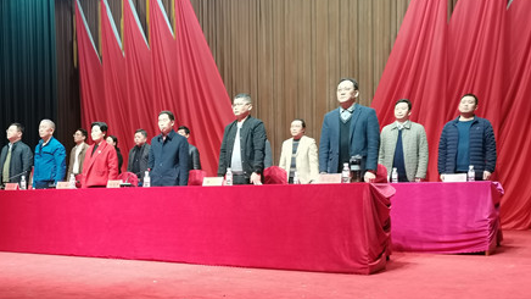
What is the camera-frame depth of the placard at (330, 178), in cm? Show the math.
Edge pixels: (317, 178), (341, 178)
Real span across the view ≈ 21.0 cm
Span in pixels = 341 - 317 = 24 px
Focal length ≈ 590 px
Distance from the camera = focal length × real span / span in pixels = 590 × 21.0 / 24 = 516.2 cm
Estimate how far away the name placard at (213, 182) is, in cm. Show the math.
Edge pixels: (202, 181), (223, 181)
Real span across the view ≈ 21.0 cm
Span in pixels = 223 - 202 = 21 px
Distance from the camera = focal length × real span / span in pixels = 590 × 21.0 / 21 = 590.0 cm
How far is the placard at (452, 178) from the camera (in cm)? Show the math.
Edge pixels: (440, 178), (467, 177)
Real span across the view ≈ 28.9 cm
Span in pixels = √((467 - 440)² + (178 - 177)²) = 27 px
Distance from the camera = focal length × real span / span in pixels = 590 × 28.9 / 27 = 631.5 cm
